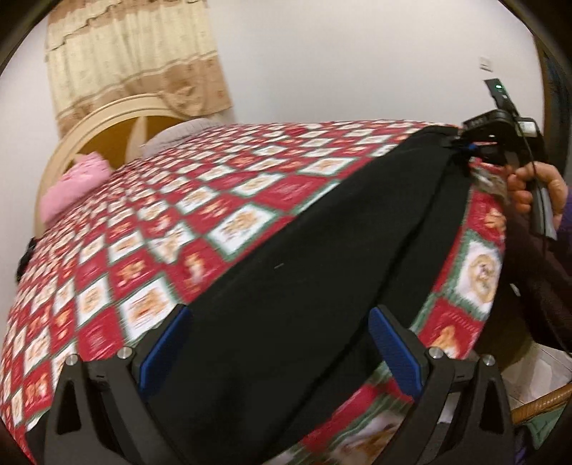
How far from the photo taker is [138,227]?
1.305 ft

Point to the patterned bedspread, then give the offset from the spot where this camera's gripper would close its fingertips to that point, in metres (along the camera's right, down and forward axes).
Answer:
(161,250), offset (-0.187, -0.024, 0.183)

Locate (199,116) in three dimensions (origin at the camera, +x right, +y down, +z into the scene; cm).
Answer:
(-64.9, -104.4, 148.6)

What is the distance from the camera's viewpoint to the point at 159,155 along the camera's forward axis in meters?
1.06

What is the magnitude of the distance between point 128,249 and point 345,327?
15.06 inches

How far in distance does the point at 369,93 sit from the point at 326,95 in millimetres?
352

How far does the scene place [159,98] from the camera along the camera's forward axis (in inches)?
48.40

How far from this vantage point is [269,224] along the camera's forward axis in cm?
26.8

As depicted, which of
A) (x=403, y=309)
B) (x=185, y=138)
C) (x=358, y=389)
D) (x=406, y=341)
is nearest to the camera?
(x=406, y=341)

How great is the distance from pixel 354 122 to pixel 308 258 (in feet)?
2.42

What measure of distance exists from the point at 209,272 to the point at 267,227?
0.09m

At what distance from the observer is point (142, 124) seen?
4.086ft

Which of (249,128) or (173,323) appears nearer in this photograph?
(173,323)

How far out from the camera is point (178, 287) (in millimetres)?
249

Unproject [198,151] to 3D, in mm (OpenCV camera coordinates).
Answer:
(-333, -380, 802)

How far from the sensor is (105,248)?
0.36m

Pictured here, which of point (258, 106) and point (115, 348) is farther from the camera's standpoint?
point (258, 106)

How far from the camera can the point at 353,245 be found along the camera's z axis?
190mm
